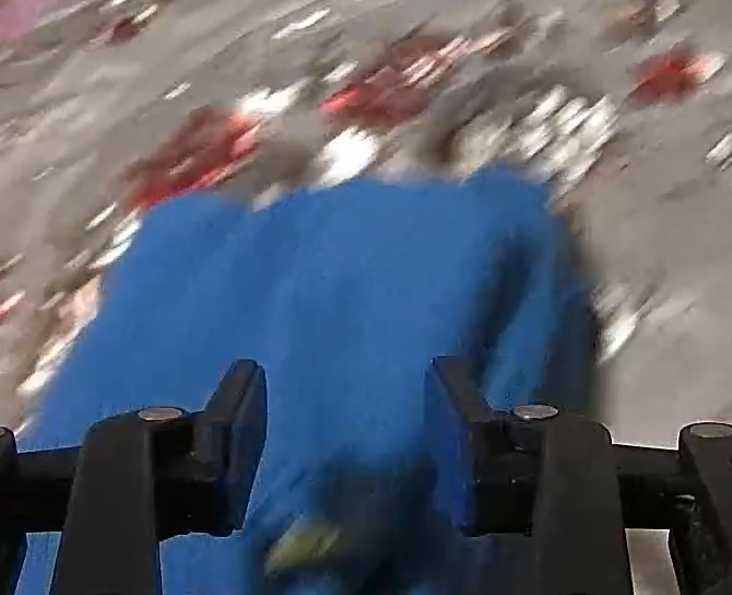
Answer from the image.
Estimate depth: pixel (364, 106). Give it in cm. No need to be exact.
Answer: About 40 centimeters.
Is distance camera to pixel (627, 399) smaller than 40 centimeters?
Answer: Yes.
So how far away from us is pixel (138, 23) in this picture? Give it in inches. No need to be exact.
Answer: About 26 inches.
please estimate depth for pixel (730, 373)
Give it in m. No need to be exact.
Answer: About 0.21 meters.
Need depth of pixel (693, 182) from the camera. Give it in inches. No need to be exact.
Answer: About 10 inches.
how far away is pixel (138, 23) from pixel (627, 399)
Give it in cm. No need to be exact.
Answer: About 57 centimeters.
